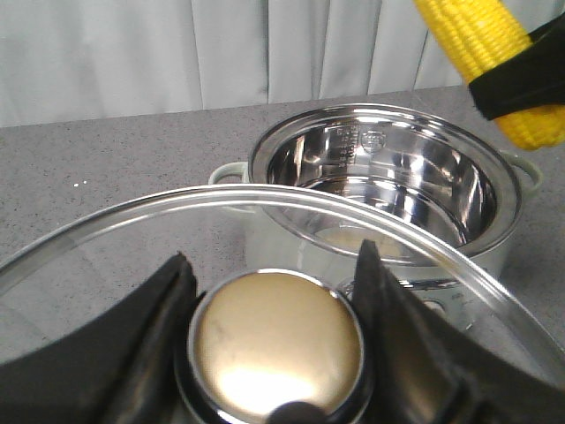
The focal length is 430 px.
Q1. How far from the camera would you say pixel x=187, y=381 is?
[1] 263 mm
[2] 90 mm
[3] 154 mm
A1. 2

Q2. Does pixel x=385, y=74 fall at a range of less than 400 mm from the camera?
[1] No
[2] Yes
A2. 1

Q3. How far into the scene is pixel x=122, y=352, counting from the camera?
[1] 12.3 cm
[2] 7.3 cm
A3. 2

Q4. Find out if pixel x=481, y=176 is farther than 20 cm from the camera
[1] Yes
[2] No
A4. 1

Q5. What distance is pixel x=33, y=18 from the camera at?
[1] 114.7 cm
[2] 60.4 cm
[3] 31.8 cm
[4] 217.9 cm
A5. 2

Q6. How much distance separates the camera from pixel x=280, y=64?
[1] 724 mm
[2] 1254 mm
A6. 1

